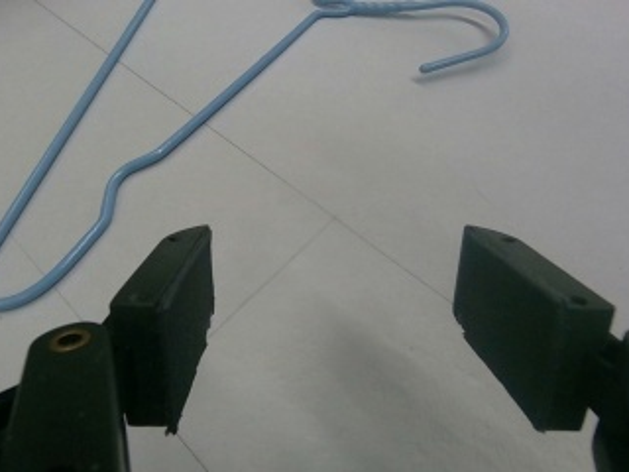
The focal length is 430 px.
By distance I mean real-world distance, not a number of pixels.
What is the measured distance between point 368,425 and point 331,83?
154 mm

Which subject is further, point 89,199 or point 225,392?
point 89,199

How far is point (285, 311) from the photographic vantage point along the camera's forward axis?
0.148 meters

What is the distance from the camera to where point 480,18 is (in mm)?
236

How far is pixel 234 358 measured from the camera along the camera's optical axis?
5.47 inches

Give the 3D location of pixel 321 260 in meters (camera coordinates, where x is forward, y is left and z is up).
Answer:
(0.158, -0.002, -0.009)

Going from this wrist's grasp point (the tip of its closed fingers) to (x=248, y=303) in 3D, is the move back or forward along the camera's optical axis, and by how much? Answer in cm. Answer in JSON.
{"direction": "forward", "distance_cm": 3.7}

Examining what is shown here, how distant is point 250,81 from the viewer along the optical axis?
0.686 ft

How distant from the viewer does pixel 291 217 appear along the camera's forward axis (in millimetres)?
168

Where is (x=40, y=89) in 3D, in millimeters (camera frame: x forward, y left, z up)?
(208, 139, 74)

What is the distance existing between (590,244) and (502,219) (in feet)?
0.105

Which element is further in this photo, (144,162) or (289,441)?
(144,162)

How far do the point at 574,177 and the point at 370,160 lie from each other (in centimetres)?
8.3

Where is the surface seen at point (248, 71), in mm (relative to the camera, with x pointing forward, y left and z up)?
(208, 33, 81)

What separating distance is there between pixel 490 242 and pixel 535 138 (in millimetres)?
123

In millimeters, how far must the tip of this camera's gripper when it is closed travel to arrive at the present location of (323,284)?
42

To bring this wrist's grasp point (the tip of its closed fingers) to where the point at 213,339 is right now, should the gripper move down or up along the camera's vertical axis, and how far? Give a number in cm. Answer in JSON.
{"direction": "down", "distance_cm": 2.6}

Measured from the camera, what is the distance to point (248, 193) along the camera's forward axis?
0.174 m

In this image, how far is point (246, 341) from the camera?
0.142 meters

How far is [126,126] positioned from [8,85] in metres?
0.075

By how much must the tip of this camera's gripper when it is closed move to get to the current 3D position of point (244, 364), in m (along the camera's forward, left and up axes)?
(0.025, 0.027, -0.034)

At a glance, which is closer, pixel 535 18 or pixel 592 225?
pixel 592 225

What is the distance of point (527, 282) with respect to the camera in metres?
0.077

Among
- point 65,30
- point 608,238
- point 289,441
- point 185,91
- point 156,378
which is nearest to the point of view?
point 156,378

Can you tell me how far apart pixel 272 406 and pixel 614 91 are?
20.9 cm

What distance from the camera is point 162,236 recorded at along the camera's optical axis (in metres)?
0.163

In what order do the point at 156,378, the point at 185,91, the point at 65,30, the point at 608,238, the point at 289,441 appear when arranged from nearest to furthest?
1. the point at 156,378
2. the point at 289,441
3. the point at 608,238
4. the point at 185,91
5. the point at 65,30
